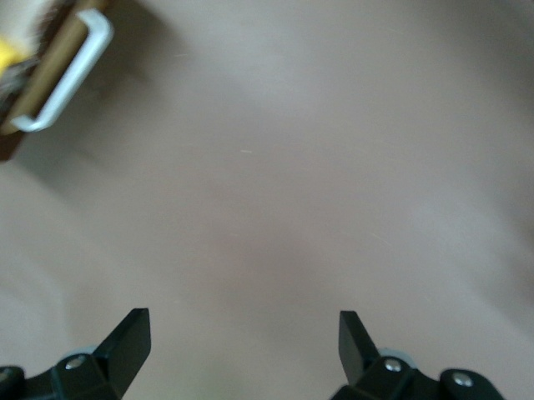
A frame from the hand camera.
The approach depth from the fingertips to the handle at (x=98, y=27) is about 24 centimetres.
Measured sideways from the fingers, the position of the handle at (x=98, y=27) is 19 centimetres left.
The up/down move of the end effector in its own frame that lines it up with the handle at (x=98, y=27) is 24 centimetres up.
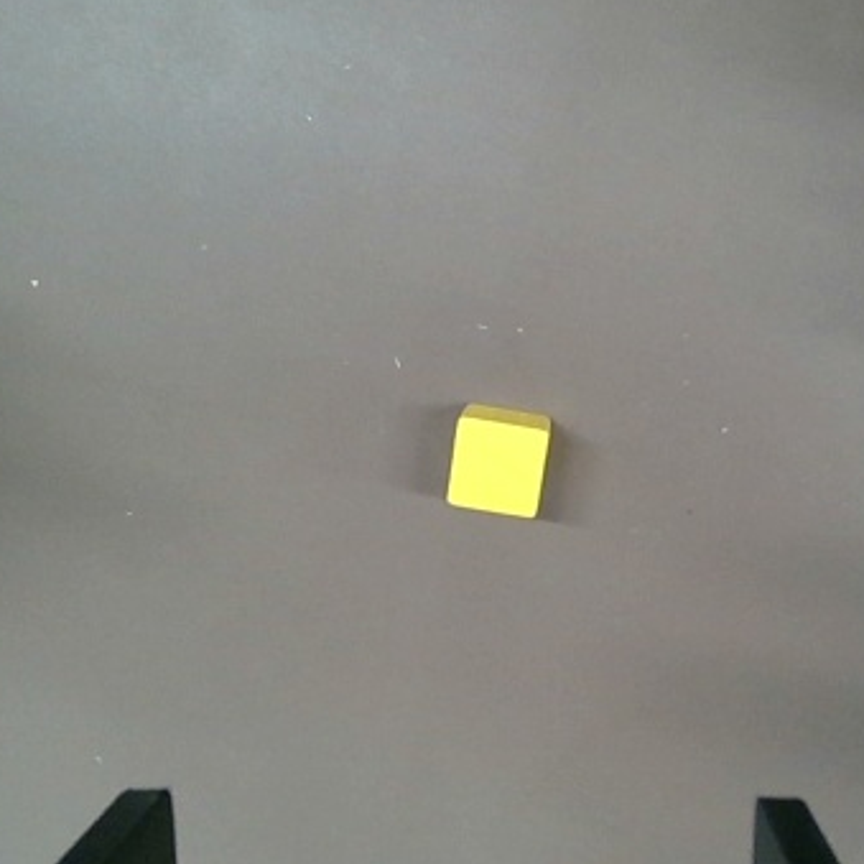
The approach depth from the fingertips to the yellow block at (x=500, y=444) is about 38 centimetres.
